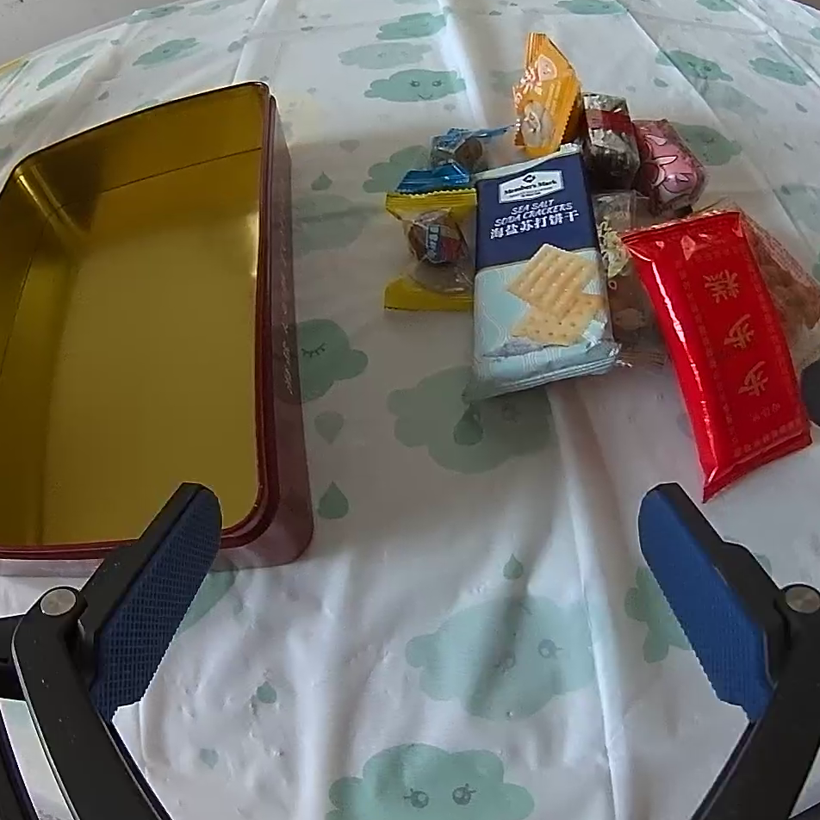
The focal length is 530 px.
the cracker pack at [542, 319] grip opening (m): 0.051
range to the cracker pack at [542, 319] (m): 0.193
